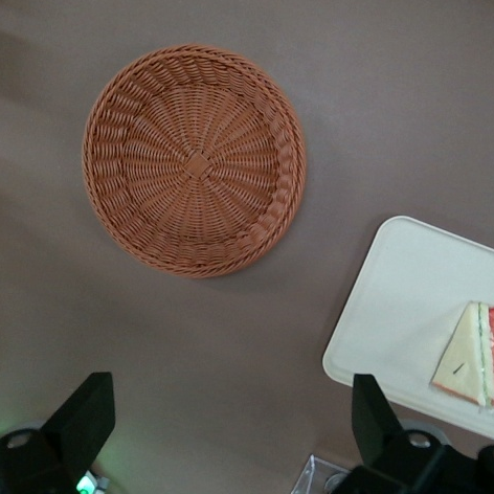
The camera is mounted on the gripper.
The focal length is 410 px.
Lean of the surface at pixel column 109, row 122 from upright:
33°
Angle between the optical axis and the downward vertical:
13°
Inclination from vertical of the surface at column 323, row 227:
90°
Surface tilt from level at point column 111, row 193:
56°
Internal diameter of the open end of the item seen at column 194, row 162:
27.4 cm
